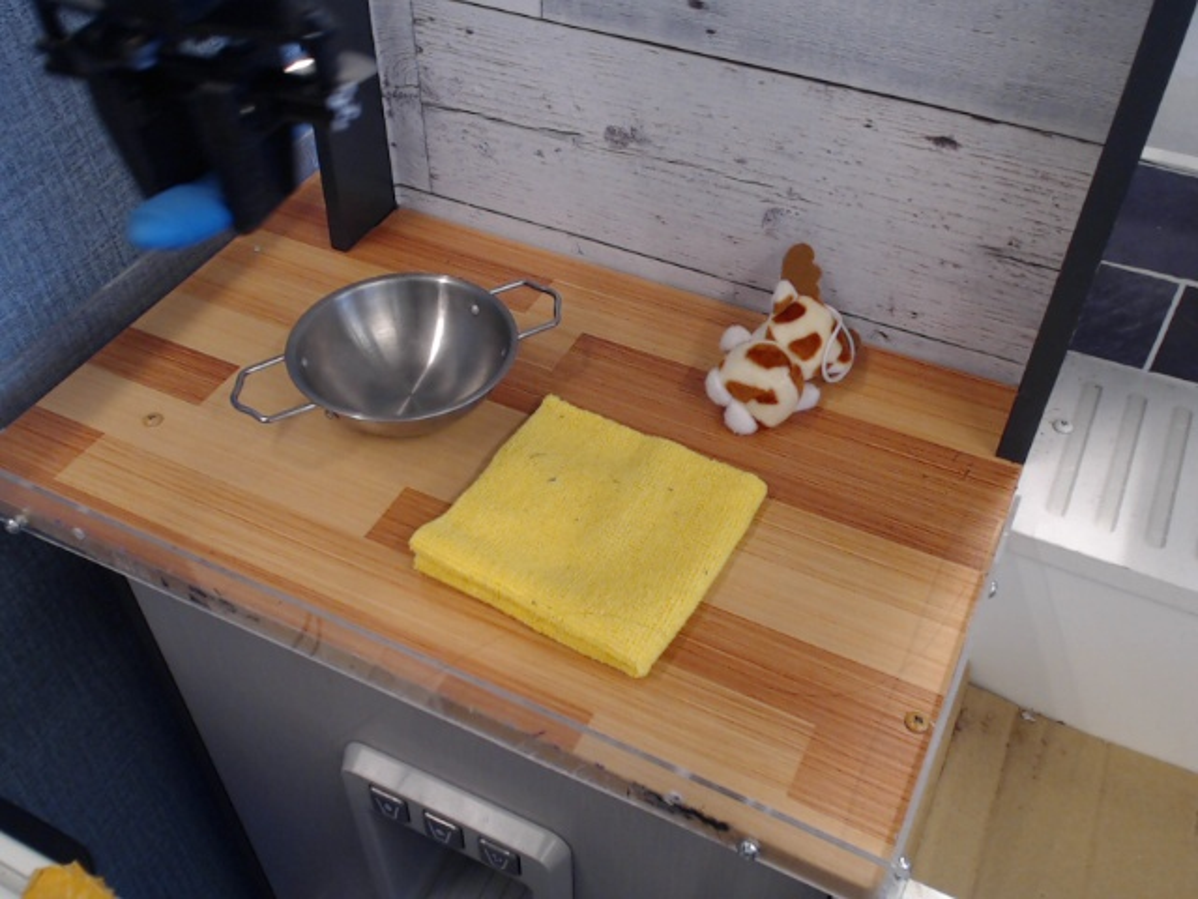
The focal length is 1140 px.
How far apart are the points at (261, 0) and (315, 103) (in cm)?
3.2
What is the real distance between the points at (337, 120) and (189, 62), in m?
0.048
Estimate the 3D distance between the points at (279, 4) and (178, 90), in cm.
4.3
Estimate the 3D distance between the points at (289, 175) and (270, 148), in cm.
1.2
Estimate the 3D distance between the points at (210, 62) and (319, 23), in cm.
4.3
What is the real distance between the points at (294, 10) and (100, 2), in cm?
5.5
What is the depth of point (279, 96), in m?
0.320
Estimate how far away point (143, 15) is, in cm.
30.9
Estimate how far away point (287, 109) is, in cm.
32.3
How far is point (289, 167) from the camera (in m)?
0.358
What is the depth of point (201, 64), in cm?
32.9
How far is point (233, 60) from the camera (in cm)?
31.6
